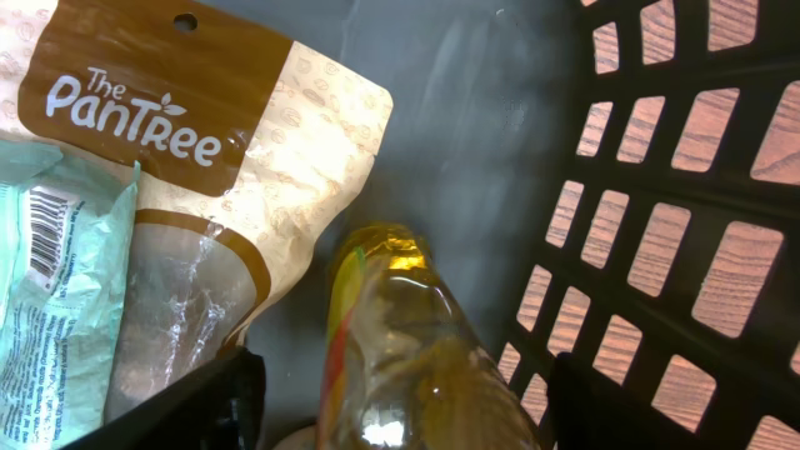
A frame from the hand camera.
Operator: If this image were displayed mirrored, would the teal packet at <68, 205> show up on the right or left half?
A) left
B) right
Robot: B
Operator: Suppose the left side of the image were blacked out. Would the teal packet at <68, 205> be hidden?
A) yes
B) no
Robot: A
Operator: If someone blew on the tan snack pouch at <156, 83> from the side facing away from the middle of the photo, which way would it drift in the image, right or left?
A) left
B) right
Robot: B
